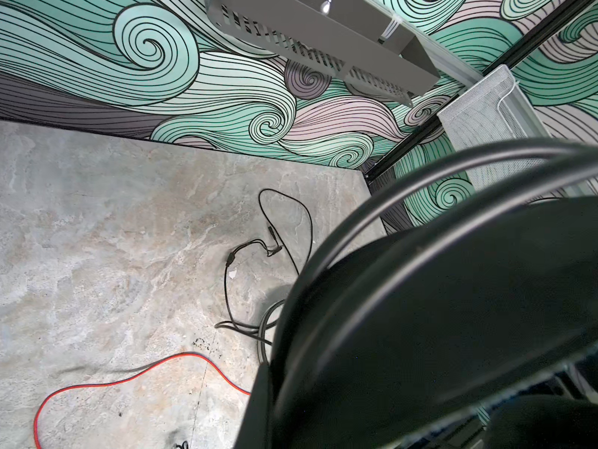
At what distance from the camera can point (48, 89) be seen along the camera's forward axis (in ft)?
1.376

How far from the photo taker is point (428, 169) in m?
0.080

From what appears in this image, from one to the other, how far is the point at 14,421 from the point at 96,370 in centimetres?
9.3

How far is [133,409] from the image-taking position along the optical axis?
1.149ft

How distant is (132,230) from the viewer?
453mm

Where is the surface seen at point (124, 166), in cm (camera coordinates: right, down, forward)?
(-36.4, -11.2, 49.4)

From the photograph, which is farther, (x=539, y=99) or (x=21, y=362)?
(x=539, y=99)

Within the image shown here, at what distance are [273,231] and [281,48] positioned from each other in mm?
373

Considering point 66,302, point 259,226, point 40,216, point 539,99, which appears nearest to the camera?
point 66,302

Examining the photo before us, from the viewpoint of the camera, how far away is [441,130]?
82.2 centimetres

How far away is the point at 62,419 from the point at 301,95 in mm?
701

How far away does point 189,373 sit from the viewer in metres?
0.407

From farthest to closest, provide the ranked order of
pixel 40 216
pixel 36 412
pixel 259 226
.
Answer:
pixel 259 226 > pixel 40 216 > pixel 36 412

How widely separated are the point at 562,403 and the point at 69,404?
0.511 metres

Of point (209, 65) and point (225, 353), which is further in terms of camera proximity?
point (209, 65)

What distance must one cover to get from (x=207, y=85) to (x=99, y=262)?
38.4 cm

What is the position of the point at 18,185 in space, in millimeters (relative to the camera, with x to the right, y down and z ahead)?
(-476, -63, 385)

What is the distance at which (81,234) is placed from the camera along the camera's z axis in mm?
405

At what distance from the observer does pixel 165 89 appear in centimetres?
49.4

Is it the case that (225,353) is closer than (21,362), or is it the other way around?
(21,362)

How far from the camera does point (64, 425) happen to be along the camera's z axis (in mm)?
305

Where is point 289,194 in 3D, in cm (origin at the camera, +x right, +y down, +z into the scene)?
(-3.1, -7.8, 71.4)

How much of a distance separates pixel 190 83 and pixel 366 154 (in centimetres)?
60.9
